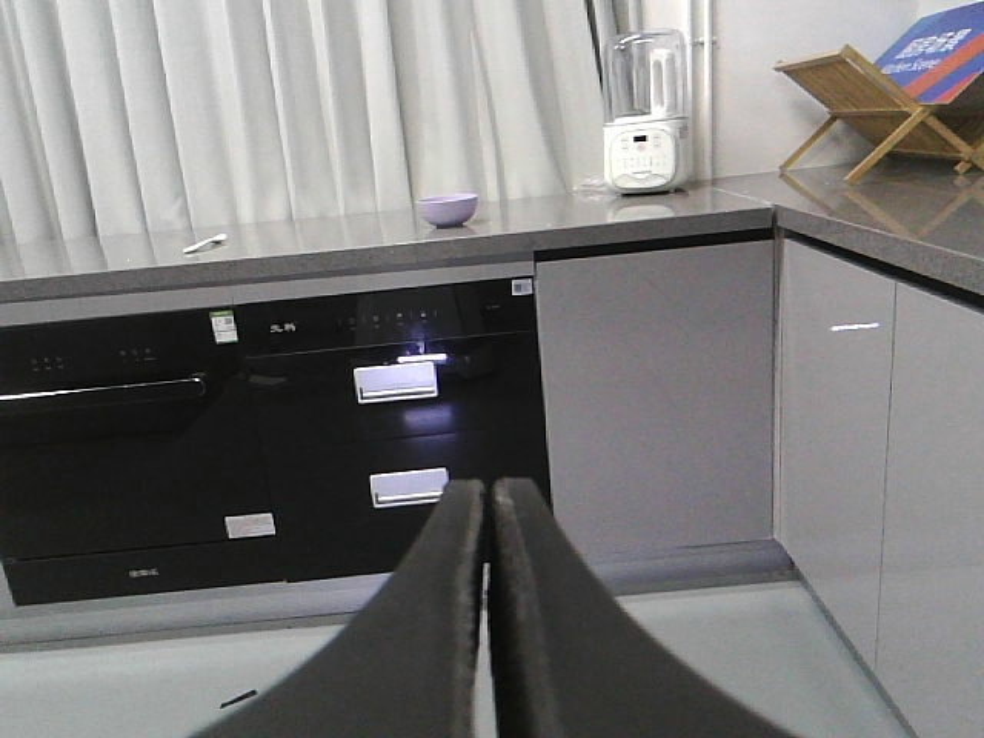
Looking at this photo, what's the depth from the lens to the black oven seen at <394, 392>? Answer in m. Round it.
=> 1.5
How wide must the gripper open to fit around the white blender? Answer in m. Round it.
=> 0.2
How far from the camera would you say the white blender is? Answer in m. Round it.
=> 1.7
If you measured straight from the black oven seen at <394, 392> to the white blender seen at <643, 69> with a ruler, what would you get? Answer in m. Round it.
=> 0.9
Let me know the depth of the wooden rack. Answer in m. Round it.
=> 1.5
